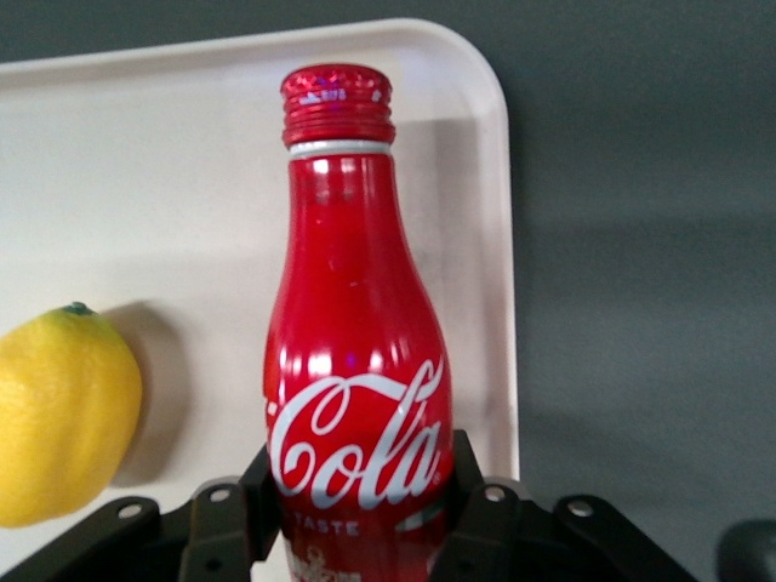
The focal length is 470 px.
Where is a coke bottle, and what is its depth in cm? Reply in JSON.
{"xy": [357, 369], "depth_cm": 10.4}
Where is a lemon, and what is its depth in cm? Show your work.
Location: (70, 388)
Edges: (70, 304), (70, 512)
Size in the image = 512 − 304 = 208 px
Physical size ≈ 7.3 cm
Distance = focal length × physical size / size in the image = 470 × 7.3 / 208 = 16.5 cm
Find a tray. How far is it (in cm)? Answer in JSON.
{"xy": [143, 187], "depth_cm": 17.8}
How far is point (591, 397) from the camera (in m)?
0.175
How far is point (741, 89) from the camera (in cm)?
15.5
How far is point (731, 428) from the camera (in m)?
0.171
